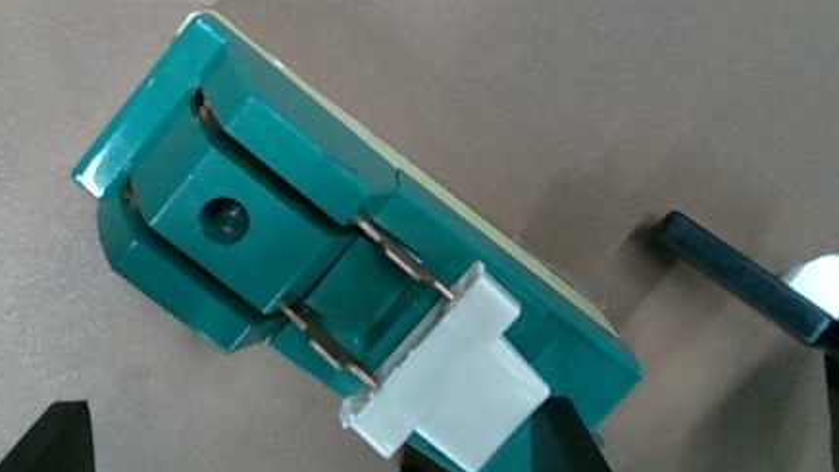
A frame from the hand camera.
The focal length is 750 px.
For a straight-on approach to the load switch at pixel (320, 253), what lateral and vertical repositioning does the gripper need first? A rough figure will do. Answer in a sentence.
The in-plane displacement between the gripper axis and the load switch at pixel (320, 253) amounts to 0 cm to the right and 4 cm up.
Say the depth of the load switch at pixel (320, 253). A rough figure will do. Answer in a sentence.
From the viewpoint of this photo, the load switch at pixel (320, 253) is 13 cm away.
